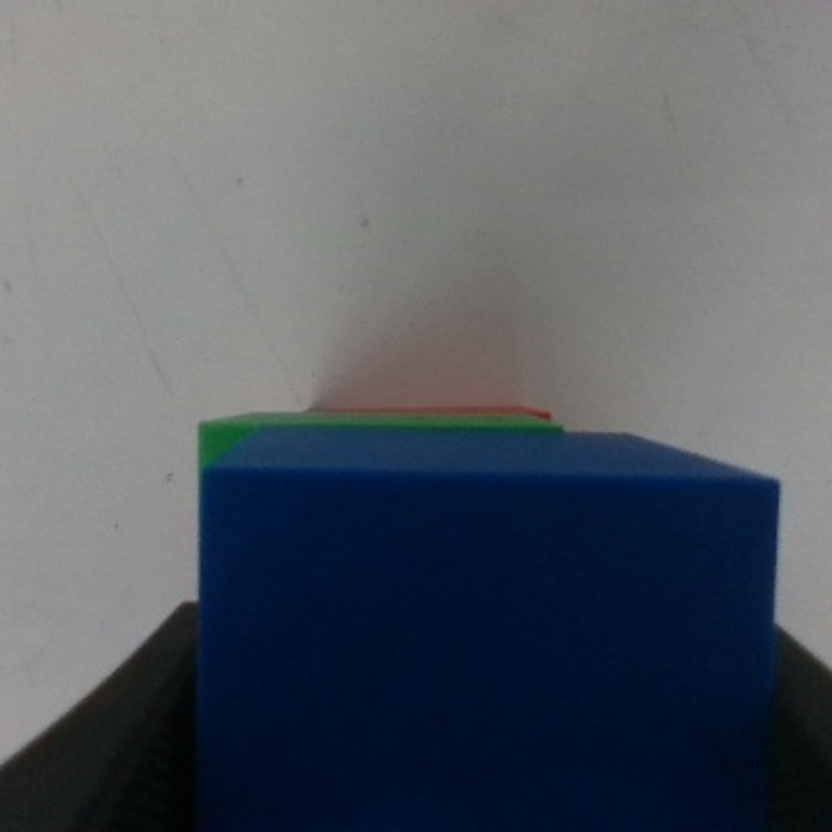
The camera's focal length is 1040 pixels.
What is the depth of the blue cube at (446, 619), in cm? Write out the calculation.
True size ~ 5.4 cm
Edges: (199, 619), (773, 619)
Size in the image = 773 - 199 = 574 px
Depth = focal length * true size / size in the image = 1040 * 5.4 / 574 = 9.8 cm
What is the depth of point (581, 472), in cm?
10.1
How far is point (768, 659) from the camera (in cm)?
10.0
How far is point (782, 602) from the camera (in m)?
0.24
